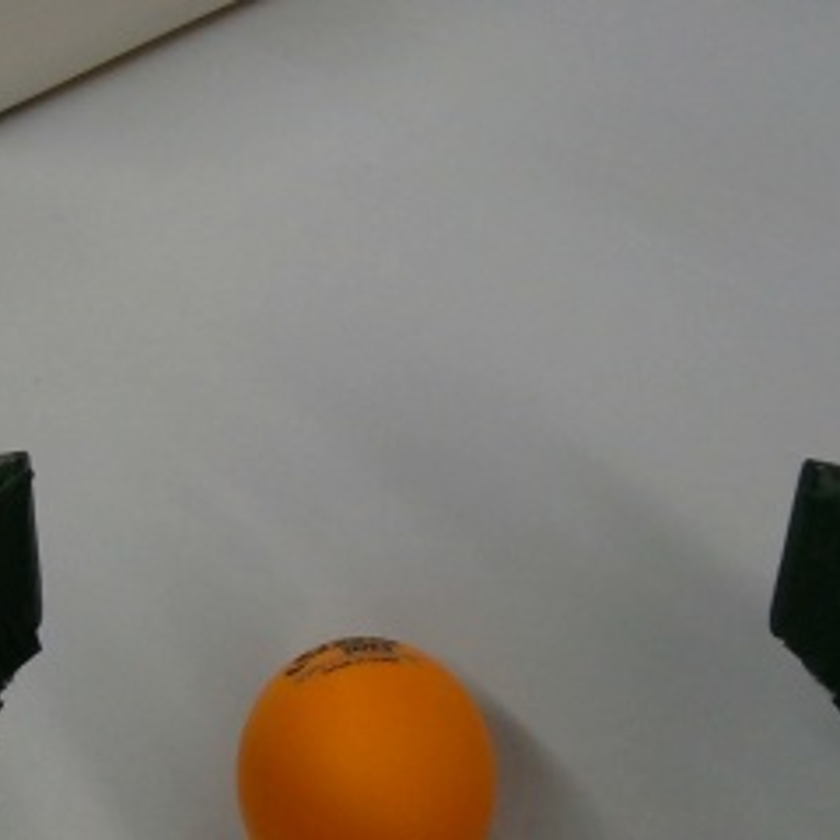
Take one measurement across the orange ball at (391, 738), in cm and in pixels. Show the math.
Actual size ≈ 3.7 cm
Opposite edges: (243, 738), (488, 738)
Apparent size = 488 − 243 = 245 px
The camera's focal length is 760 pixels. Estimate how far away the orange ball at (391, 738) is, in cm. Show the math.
Depth = focal length × actual size / apparent size = 760 × 3.7 / 245 = 11.5 cm
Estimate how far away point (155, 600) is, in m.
0.162
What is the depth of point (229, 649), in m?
0.154
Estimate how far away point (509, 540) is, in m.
0.162
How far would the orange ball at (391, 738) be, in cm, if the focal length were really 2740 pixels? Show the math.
Depth = focal length × actual size / apparent size = 2740 × 3.7 / 245 = 41.4 cm
